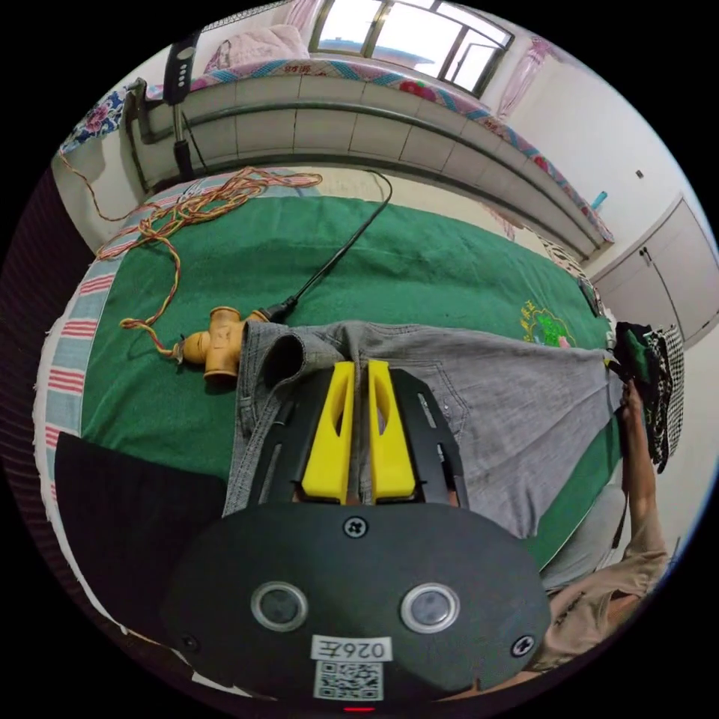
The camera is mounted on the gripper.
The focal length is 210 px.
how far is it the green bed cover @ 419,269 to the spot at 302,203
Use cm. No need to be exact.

29

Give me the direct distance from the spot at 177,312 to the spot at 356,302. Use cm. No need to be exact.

30

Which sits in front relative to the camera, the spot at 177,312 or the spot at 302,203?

spot at 177,312

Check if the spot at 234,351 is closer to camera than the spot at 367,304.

Yes

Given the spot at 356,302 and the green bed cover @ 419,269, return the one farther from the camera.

green bed cover @ 419,269

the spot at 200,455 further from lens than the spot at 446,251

No

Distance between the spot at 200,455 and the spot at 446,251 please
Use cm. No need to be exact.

58

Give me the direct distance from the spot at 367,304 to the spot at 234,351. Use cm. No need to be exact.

21

